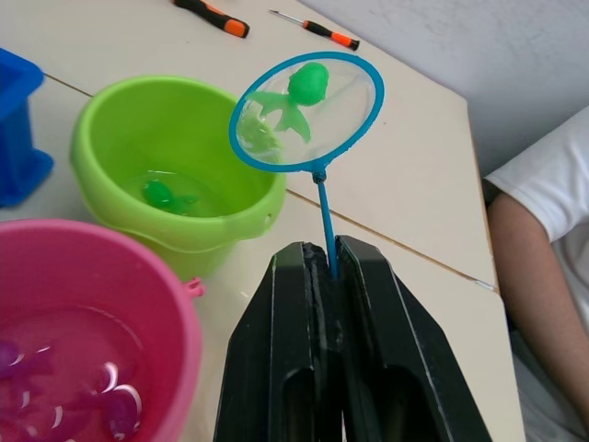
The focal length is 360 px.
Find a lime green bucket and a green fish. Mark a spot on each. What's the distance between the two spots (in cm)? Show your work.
Lime green bucket: at (176, 176), depth ≈ 26.1 cm
Green fish: at (296, 97), depth ≈ 17.8 cm
Gap across the image ≈ 9.1 cm
Depth gap = 26.1 - 17.8 = 8.3 cm
Straight-line distance = √(gap across the image² + depth gap²) = √(9.1² + 8.3²) = 12.3 cm
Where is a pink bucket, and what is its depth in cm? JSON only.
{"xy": [84, 369], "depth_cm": 17.7}
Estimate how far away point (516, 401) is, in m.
0.301
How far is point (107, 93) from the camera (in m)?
0.191
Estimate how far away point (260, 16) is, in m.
0.508
